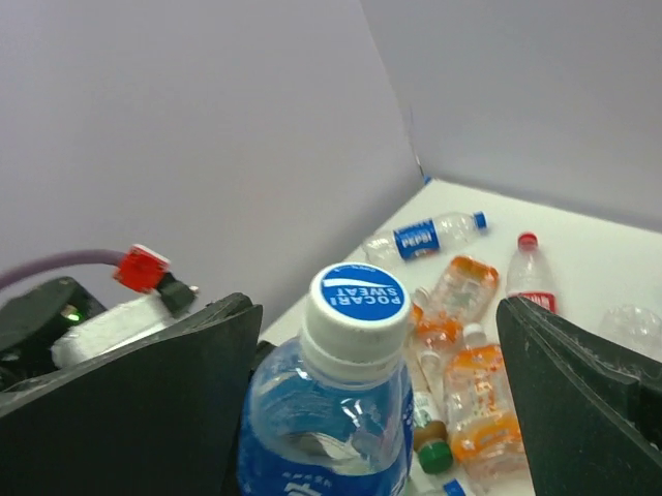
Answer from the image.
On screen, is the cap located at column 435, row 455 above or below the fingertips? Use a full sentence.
The cap located at column 435, row 455 appears below the fingertips in the image.

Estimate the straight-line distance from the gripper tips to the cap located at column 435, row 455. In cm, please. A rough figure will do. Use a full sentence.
The separation between the fingertips and the cap located at column 435, row 455 measures 44 cm.

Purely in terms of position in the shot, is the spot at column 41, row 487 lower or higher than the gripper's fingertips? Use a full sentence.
In the shot, the spot at column 41, row 487 appears lower than the gripper's fingertips.

